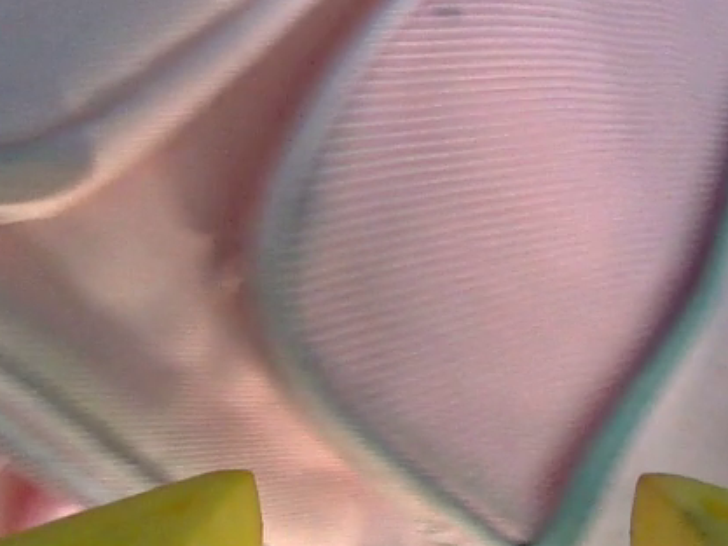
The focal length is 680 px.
Estimate how far from the lens the surface at (369, 368) is. Answer in inches. Roughly is fine. -> 4
What's the camera's distance to the surface at (590, 292) (inches)? Roughly is fine. -> 5
What distance separates the surface at (149, 543) from the camera (inches)? Roughly is fine. -> 3
